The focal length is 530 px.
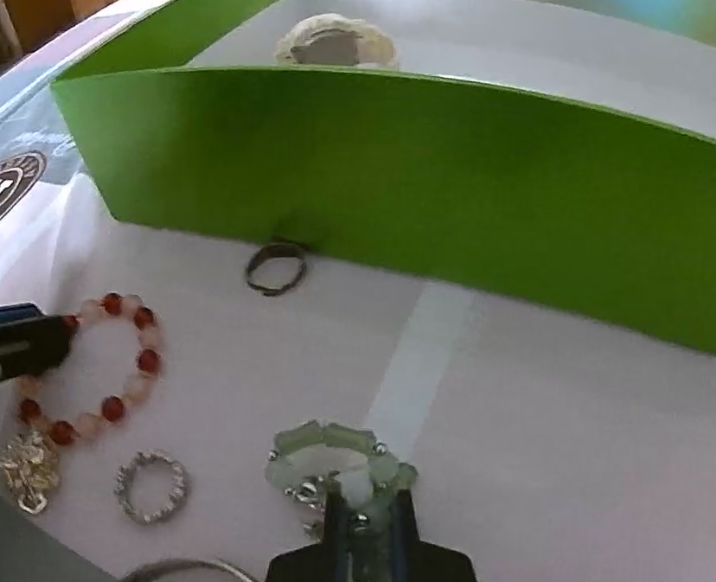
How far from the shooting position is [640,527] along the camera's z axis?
0.115 metres

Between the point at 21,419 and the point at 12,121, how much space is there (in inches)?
11.79

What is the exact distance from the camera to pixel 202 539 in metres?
0.125

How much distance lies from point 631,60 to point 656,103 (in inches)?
1.30

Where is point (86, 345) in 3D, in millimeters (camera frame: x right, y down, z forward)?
(-98, 17, 174)

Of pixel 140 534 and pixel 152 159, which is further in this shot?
pixel 152 159

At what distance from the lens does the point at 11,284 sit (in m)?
0.204

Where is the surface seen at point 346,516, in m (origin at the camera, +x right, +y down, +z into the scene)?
(-0.003, 0.047, 0.105)

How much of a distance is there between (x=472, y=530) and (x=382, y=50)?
0.730 feet

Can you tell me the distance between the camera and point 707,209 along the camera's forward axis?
112 mm

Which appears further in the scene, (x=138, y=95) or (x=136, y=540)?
(x=138, y=95)

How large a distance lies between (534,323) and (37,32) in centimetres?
436.4

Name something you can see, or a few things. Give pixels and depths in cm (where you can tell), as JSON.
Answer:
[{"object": "silver bangle", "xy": [170, 573]}, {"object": "gold pendant", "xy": [32, 471], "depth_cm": 13.9}, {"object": "dark ring", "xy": [277, 266]}, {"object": "pale green stone bracelet", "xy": [324, 439]}, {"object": "red-and-peach bead bracelet", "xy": [150, 361]}, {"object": "cream watch", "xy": [332, 41], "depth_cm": 25.3}]

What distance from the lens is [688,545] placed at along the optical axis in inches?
4.29

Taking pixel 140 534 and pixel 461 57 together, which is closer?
pixel 140 534

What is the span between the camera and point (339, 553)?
3.55 inches

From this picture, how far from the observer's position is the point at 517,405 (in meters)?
0.143

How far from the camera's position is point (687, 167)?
0.107 meters
